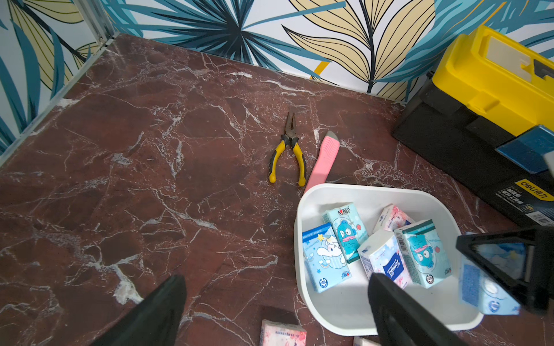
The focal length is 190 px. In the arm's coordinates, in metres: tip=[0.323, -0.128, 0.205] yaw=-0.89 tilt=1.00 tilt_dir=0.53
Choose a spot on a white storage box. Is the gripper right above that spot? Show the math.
White storage box: pixel (339, 308)
Where the gripper would land: (244, 287)
Offset right in the image: about 0.128 m
Offset up in the image: about -0.024 m
Image right, in the arm's axes = (cos(yaw), sin(yaw)) = (cos(-0.89), sin(-0.89)) = (0.629, -0.777)
Image up, in the arm's axes = (-sin(yaw), cos(yaw)) = (0.777, 0.629)
Move = offset right * image right + offset up * image up = 0.128 * (0.629, -0.777) + (-0.024) * (0.777, 0.629) = (0.062, -0.115) m
New position = tip + move = (0.323, -0.128) + (0.062, -0.115) = (0.385, -0.243) m
Length of the move = sqrt(0.062^2 + (-0.115)^2) = 0.131 m
Lined up (within 0.02 m)? 0.131 >= 0.02, so no
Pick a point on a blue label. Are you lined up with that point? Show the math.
Blue label: pixel (393, 268)
Where the gripper would land: (244, 287)
Offset right in the image: about 0.194 m
Offset up in the image: about 0.018 m
Image right, in the arm's axes = (cos(yaw), sin(yaw)) = (cos(-0.89), sin(-0.89)) = (0.629, -0.777)
Image up, in the arm's axes = (-sin(yaw), cos(yaw)) = (0.777, 0.629)
Move = offset right * image right + offset up * image up = 0.194 * (0.629, -0.777) + 0.018 * (0.777, 0.629) = (0.136, -0.139) m
New position = tip + move = (0.323, -0.128) + (0.136, -0.139) = (0.459, -0.267) m
Length of the move = sqrt(0.136^2 + (-0.139)^2) = 0.194 m
Lined up (within 0.02 m)? 0.194 >= 0.02, so no
